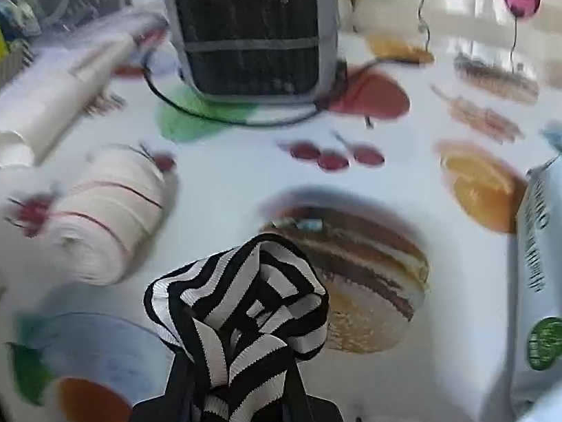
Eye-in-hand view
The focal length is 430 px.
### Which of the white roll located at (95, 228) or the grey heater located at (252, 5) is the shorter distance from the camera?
the white roll

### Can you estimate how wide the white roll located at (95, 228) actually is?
4.6 centimetres

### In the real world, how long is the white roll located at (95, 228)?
7.6 centimetres

